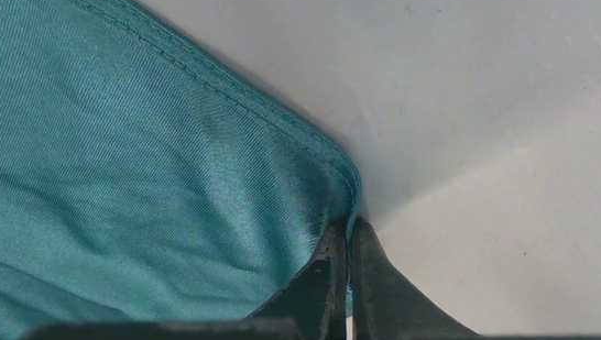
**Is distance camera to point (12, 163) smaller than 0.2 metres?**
yes

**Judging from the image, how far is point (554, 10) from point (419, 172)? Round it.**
about 0.05 metres

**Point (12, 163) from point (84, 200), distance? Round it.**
about 0.02 metres

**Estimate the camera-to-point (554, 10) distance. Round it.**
about 0.09 metres

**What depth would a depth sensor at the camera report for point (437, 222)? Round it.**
about 0.14 metres

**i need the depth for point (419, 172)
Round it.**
about 0.13 metres

